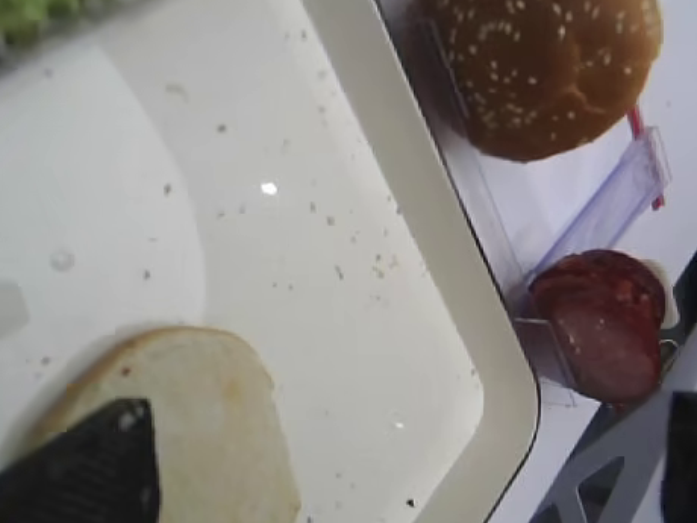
1. How far back from the lens is the tray at pixel (x=421, y=328)? (Unit: mm) Roughly is fine. Number only.
305
2. Sideways distance, fingertips to the tray at pixel (x=421, y=328)? (Unit: mm) Roughly is fine.
7 right
